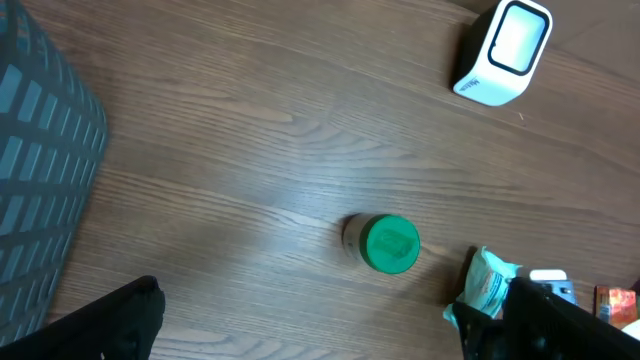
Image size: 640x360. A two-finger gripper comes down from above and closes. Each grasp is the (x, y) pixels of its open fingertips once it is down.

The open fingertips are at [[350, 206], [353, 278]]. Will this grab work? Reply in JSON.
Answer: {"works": false, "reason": "slips"}

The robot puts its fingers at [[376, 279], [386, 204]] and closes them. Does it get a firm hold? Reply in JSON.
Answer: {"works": true}

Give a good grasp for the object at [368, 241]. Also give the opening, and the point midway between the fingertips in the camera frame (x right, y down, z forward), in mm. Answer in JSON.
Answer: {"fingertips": [[373, 277], [389, 206]], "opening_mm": 87, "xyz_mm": [72, 73, 391]}

